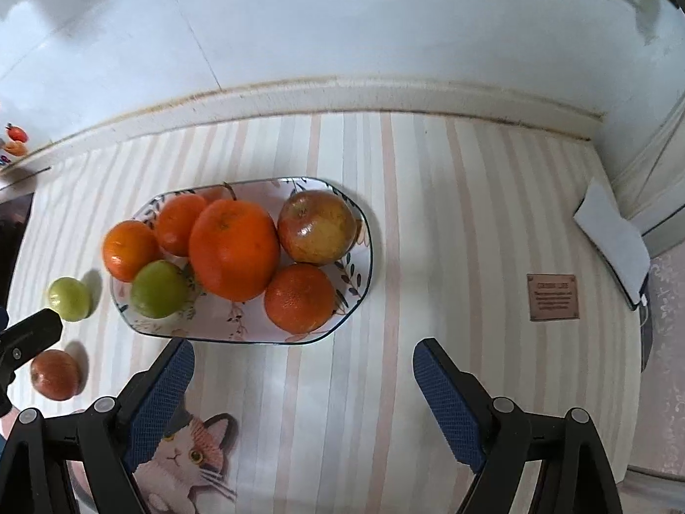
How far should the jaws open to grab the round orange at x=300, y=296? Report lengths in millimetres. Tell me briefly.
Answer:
About 54 millimeters across.
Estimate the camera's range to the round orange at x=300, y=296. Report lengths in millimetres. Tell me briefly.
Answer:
Roughly 223 millimeters from the viewpoint.
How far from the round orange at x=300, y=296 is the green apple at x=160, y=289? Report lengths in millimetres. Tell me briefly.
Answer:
Approximately 128 millimeters.
